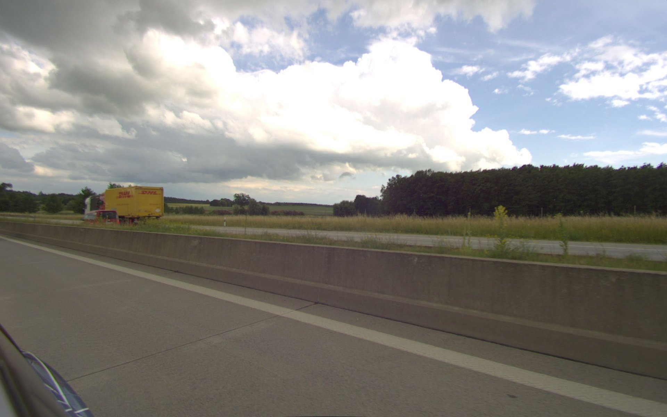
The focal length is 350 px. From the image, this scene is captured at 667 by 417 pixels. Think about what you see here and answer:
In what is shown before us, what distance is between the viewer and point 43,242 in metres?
17.6

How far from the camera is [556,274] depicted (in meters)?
3.62

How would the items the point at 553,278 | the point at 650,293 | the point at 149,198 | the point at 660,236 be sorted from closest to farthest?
the point at 650,293, the point at 553,278, the point at 660,236, the point at 149,198

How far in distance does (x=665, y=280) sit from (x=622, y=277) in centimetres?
30

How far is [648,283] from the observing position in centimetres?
315

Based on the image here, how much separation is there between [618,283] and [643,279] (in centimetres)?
20

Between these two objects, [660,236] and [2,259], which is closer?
[2,259]

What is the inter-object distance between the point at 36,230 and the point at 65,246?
20.4 ft

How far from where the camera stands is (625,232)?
66.1ft

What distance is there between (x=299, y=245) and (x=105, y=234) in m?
9.69

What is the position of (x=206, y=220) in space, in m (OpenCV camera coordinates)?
(-18.36, 1.86, 52.15)

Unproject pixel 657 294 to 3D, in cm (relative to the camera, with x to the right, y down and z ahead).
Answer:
(297, 76, 313)

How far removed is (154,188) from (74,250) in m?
16.7

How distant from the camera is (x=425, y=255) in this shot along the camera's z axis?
459 cm

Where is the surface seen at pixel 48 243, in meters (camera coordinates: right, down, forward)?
(-13.80, 1.73, 17.07)

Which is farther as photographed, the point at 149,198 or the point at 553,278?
the point at 149,198

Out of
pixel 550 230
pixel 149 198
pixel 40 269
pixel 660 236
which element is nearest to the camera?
pixel 40 269

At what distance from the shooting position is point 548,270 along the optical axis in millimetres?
3678

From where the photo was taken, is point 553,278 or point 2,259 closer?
point 553,278

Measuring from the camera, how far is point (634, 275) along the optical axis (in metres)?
3.26

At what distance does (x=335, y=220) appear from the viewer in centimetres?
3596

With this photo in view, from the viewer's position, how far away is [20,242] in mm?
18551

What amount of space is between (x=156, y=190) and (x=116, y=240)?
800 inches
